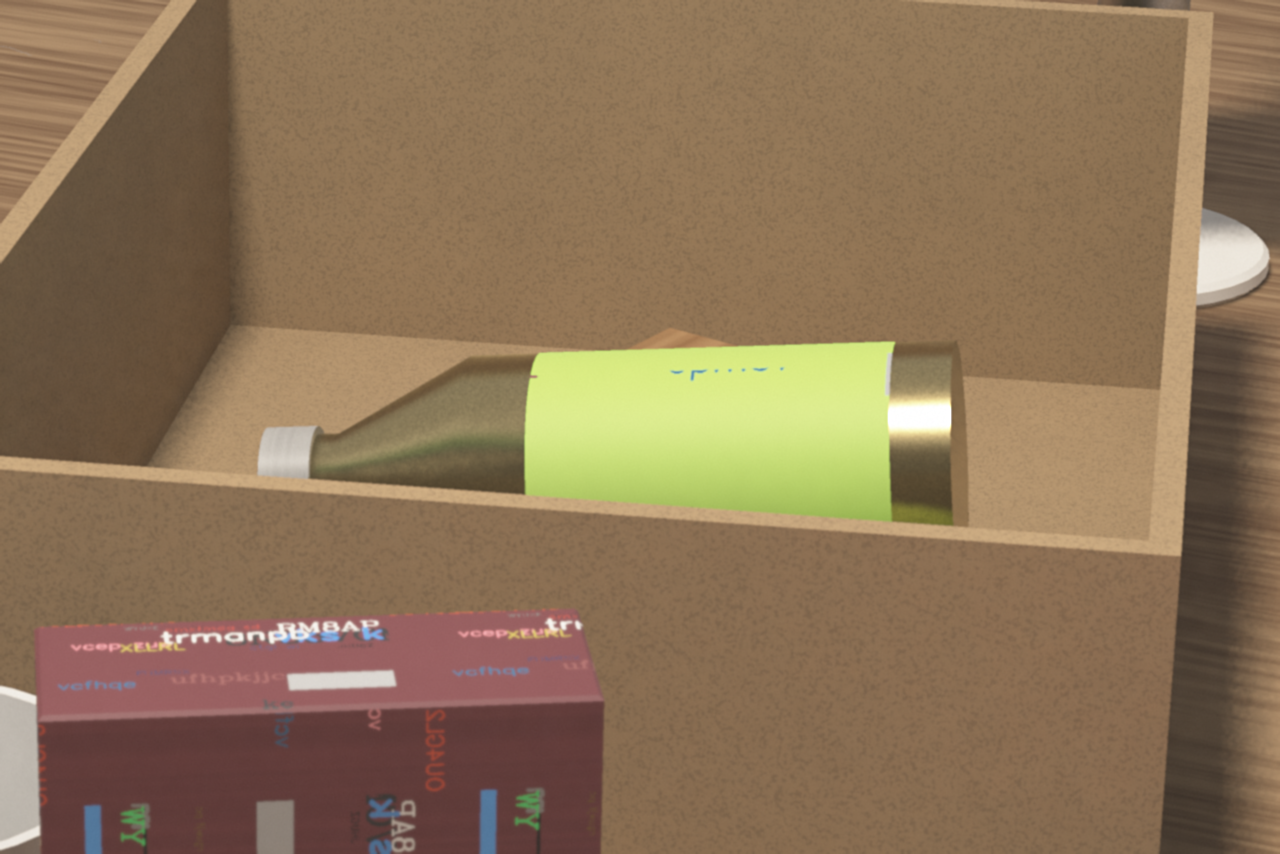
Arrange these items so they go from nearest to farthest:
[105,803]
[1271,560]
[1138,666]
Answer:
[105,803]
[1138,666]
[1271,560]

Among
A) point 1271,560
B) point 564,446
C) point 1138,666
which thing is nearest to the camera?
point 1138,666

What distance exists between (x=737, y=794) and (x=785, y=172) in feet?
1.293

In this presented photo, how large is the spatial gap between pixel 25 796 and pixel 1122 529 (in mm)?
409

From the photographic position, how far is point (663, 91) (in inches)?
55.29

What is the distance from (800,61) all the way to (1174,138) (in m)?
0.113

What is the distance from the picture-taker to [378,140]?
1422mm

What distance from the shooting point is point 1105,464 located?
136.4cm

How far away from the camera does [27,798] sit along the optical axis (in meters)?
1.015

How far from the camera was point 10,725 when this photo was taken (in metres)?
1.015

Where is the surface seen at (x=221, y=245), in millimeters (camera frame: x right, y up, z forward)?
(-127, 55, 1429)

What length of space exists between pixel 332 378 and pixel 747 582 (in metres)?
0.403

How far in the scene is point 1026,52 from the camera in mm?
1385

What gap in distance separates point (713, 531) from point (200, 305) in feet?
1.347

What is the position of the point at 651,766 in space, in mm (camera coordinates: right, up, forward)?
(3, -76, 1049)

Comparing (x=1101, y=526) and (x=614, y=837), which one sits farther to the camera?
(x=1101, y=526)

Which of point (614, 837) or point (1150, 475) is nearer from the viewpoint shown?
point (614, 837)

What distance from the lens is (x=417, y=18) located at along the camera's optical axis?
55.34 inches

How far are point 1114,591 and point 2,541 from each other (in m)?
0.246

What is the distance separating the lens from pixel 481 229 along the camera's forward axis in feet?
4.686

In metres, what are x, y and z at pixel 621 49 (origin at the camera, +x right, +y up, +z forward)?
(-0.005, 0.112, 1.401)

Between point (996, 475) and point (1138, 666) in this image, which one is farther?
point (996, 475)

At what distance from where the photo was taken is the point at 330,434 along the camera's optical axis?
3.933 ft
